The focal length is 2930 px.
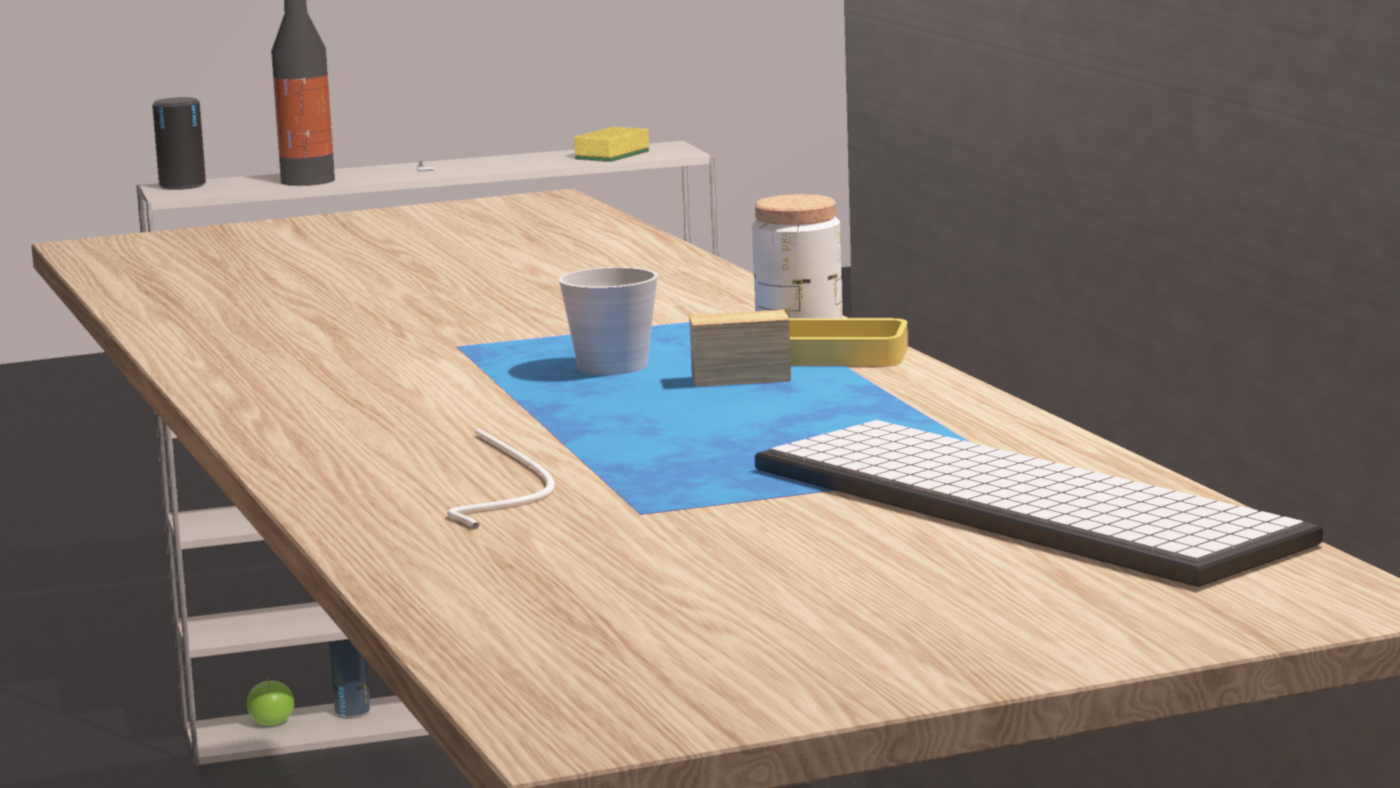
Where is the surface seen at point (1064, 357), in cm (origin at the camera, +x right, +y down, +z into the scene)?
(38.9, -3.9, 312.5)

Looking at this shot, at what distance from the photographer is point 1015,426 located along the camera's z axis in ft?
7.642

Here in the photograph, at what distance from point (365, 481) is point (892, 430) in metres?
0.407

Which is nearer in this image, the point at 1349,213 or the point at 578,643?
the point at 578,643

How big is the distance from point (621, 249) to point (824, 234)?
514 millimetres

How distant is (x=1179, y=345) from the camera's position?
2888mm

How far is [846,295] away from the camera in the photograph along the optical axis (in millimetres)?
7124

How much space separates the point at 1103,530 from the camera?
1984 mm

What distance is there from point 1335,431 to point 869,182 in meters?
1.030

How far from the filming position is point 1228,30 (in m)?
2.729

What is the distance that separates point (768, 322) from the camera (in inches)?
97.88

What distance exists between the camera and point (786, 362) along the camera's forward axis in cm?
249.6

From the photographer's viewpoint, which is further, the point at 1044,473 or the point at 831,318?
the point at 831,318

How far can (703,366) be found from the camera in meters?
2.490

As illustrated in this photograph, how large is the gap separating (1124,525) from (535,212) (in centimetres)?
145.3

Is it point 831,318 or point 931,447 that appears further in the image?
point 831,318

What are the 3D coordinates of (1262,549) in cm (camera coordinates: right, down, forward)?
(37.4, 10.3, 194.7)
